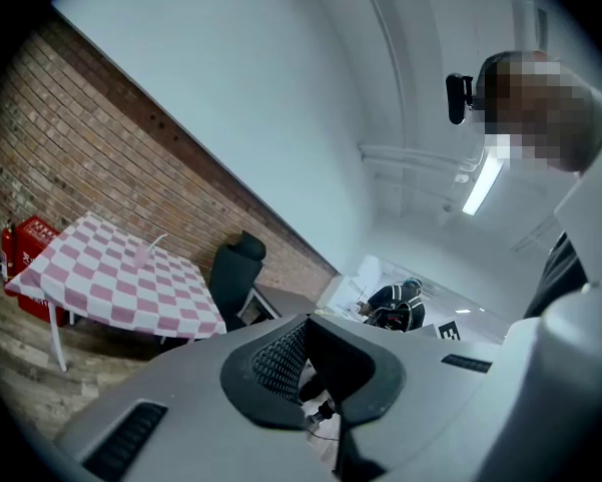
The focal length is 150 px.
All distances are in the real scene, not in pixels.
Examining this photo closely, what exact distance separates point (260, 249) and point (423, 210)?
297.5 cm

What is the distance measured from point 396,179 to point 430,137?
0.892 m

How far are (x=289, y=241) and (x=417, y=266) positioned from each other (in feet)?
7.687

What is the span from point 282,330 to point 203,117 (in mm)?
1023

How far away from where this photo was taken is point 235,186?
103.1 centimetres

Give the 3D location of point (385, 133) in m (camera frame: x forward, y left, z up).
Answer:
(1.530, -1.070, 1.379)

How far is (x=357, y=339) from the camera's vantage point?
69mm

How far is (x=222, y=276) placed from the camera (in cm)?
101.5

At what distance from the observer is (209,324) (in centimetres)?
58.3

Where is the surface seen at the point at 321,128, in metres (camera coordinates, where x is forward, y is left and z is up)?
(1.154, -0.172, 1.004)

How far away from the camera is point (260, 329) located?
0.083 m

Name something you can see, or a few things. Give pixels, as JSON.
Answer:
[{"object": "cup", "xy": [148, 251]}]

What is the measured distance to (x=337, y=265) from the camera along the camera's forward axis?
2.444 metres

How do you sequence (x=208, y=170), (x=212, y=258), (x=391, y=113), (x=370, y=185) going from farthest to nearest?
(x=370, y=185)
(x=391, y=113)
(x=212, y=258)
(x=208, y=170)

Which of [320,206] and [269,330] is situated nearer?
[269,330]

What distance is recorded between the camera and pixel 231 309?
3.846 feet

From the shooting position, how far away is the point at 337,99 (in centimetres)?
111.0

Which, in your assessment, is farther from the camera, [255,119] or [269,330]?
[255,119]
